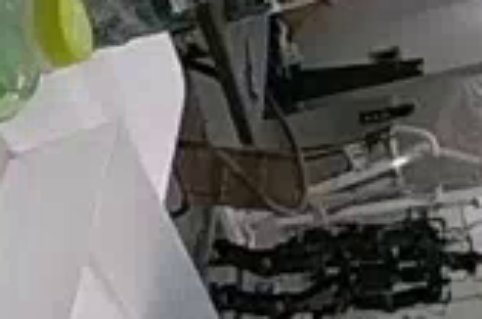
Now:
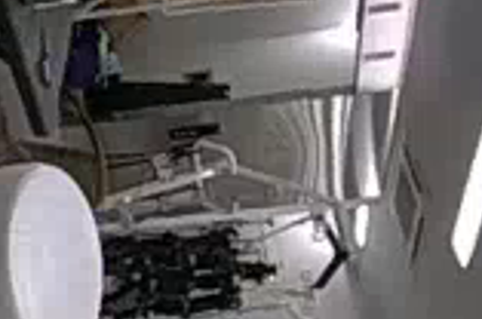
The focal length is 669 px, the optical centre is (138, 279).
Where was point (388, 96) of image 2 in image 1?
out of view
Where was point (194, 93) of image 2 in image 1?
[384, 74]
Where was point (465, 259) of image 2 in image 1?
out of view
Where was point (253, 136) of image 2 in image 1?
[450, 113]
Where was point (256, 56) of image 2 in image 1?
[451, 26]
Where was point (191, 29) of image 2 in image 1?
[376, 5]
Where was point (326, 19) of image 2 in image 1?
out of view
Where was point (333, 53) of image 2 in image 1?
out of view
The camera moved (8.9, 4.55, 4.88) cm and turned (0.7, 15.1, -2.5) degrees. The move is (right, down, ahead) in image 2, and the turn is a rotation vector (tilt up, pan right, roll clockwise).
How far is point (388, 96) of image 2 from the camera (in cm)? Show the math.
In image 1: out of view, so can't triangulate
Depth by eye ≈ 500.1 cm
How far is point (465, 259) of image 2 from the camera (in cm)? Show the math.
In image 1: out of view, so can't triangulate
Depth by eye ≈ 415.4 cm
